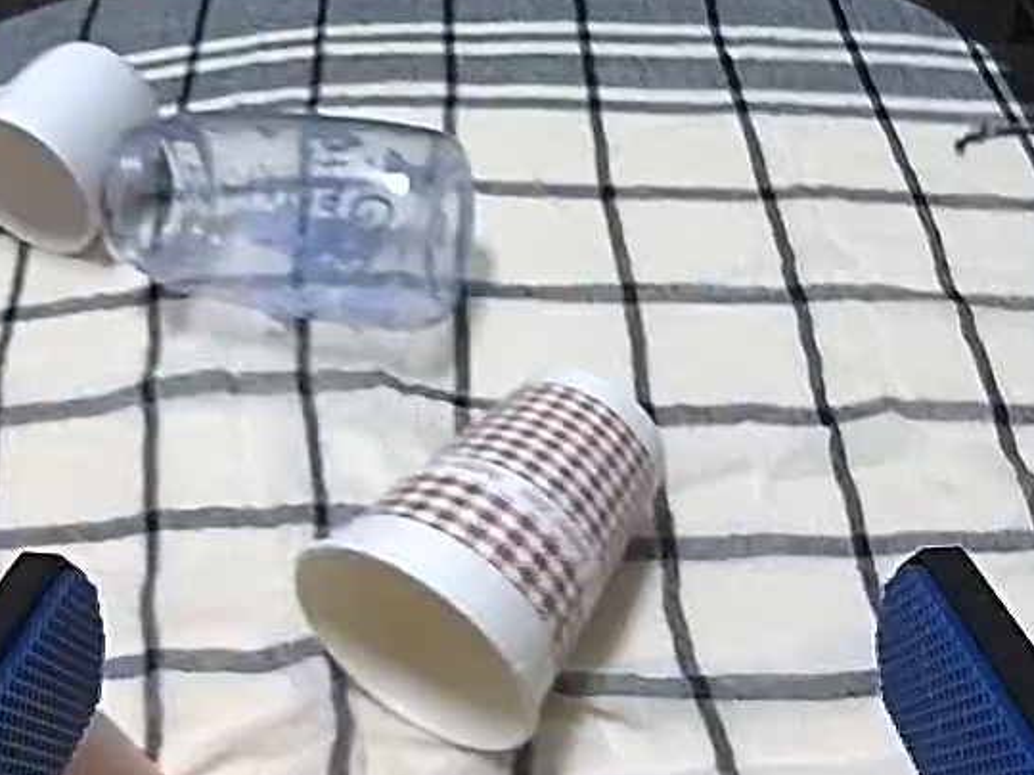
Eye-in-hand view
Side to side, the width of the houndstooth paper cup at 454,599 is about 5.8 cm.
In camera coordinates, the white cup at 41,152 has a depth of 41.9 cm.
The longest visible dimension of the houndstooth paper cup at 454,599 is 10.5 cm.
